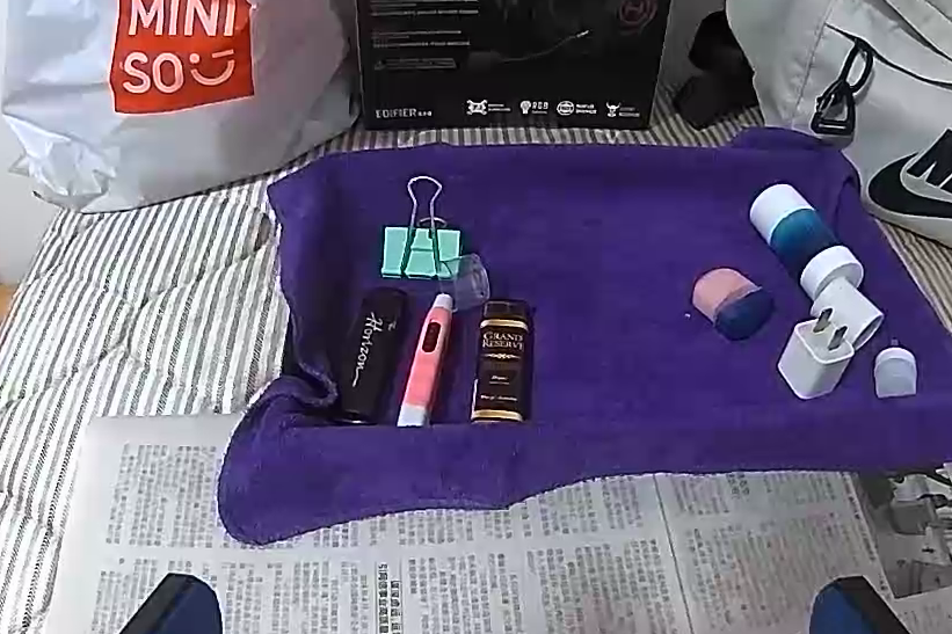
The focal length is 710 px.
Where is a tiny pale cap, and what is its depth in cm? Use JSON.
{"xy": [894, 372], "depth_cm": 33.1}
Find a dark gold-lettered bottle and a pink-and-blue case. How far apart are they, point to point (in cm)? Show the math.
Dark gold-lettered bottle: pixel (502, 359), depth ≈ 33.6 cm
Pink-and-blue case: pixel (731, 303), depth ≈ 35.5 cm
Offset in the image plane ≈ 12.1 cm
Depth offset = 35.5 - 33.6 = 1.9 cm
Distance = √(offset in the image plane² + depth offset²) = √(12.1² + 1.9²) = 12.2 cm
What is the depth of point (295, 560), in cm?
28.0
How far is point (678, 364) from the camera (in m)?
0.351
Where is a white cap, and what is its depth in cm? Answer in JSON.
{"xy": [831, 268], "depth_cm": 35.9}
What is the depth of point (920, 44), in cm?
37.4
